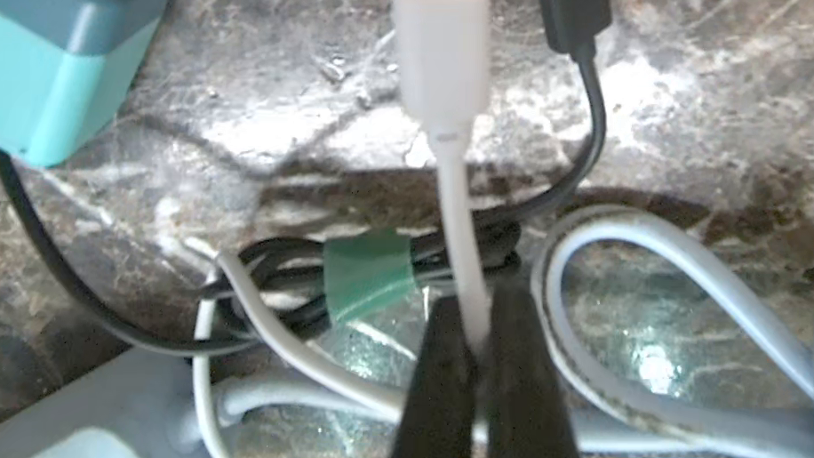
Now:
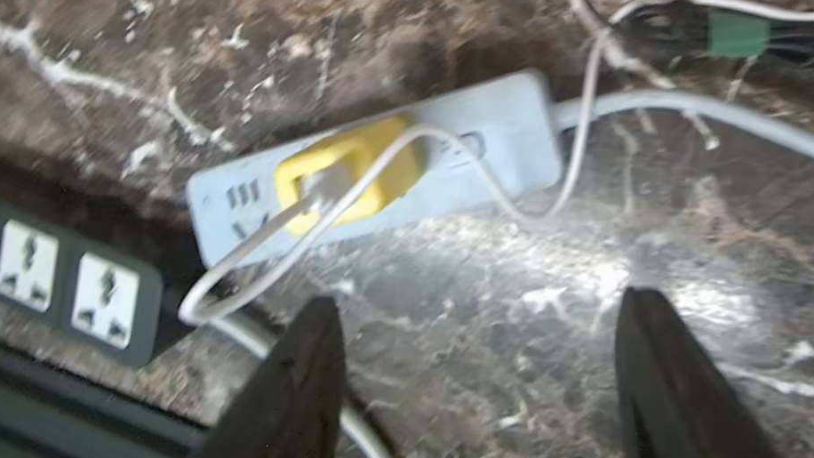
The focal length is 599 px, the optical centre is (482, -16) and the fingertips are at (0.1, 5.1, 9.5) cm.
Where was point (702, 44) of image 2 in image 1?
[321, 313]
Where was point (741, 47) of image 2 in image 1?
[374, 301]
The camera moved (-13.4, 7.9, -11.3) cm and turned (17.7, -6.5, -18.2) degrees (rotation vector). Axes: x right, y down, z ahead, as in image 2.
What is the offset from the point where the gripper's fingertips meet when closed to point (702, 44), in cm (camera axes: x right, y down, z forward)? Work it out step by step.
Match in image 1: (321, 313)
Lens distortion: small
Corrected for the turn = (321, 313) rotated by (-17.7, 6.5, 18.2) degrees = (216, 511)
Shift in x = 216 - 702 = -486 px
Pixels from centre = 216 - 482 = -266 px
Depth = (focal length × move right - pixels from centre × move ahead) / shift = (599 × (-13.4) - (-266) × (-11.3)) / (-486) = (-8026.6 - 3005.8) / (-486) = -11032.4 / (-486) = 22.7 cm
Right of the camera ≈ 8.3 cm
Down from the camera ≈ 2.1 cm
From the fingertips = (right, down, depth) - fingertips = (8.3, 2.1, 22.7) - (0.1, 5.1, 9.5) = (8.2, -3.0, 13.2) cm
Between the fingers? no
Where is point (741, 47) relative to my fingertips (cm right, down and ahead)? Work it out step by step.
Match in image 1: (374, 301)
Lens distortion: small
Corrected for the turn = (374, 301) rotated by (-17.7, 6.5, 18.2) degrees = (279, 522)
Shift in y = 522 - 47 = 475 px
Pixels from centre = 522 - (-16) = 538 px
Depth = (focal length × move down - pixels from centre × move ahead) / shift = (599 × 7.9 - 538 × (-11.3)) / 475 = (4732.1 - (-6079.4)) / 475 = 10811.5 / 475 = 22.8 cm
Right of the camera ≈ 9.8 cm
Down from the camera ≈ 2.2 cm
From the fingertips = (right, down, depth) - fingertips = (9.8, 2.2, 22.8) - (0.1, 5.1, 9.5) = (9.7, -2.9, 13.3) cm
Between the fingers? no
